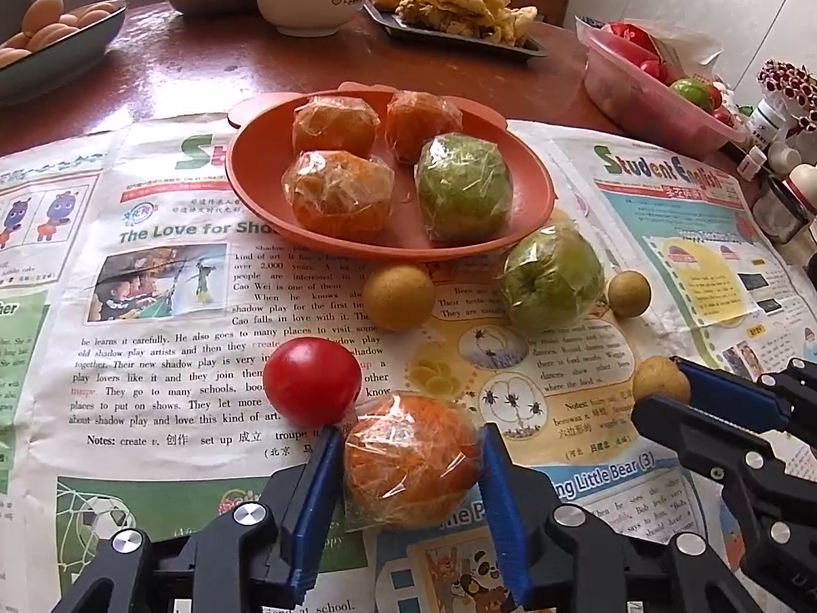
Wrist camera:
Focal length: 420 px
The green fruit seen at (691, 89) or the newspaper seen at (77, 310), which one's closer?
The newspaper
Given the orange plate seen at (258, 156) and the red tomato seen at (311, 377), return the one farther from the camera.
The orange plate
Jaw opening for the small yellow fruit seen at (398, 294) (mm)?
Roughly 26 mm
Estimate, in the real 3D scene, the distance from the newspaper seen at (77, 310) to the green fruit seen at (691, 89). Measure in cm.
Roughly 49.8 cm
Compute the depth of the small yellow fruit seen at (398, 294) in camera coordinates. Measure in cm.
Roughly 14.3 cm
